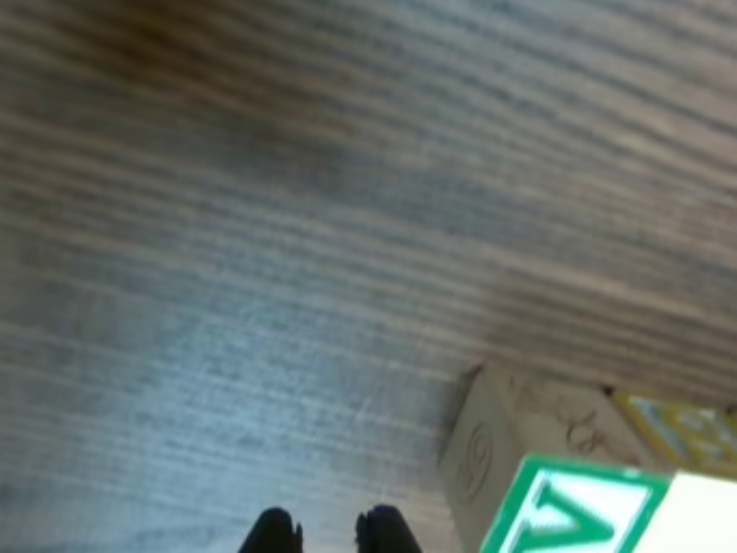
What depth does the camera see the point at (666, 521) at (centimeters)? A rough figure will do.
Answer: 13 centimeters
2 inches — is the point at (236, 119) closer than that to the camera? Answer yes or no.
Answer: no
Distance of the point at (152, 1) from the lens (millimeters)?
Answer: 114 millimeters
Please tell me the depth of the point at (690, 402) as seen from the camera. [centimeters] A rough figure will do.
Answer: 16 centimeters
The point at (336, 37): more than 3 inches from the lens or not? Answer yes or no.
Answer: yes
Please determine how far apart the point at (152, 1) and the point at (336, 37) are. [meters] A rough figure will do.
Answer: 0.03 meters
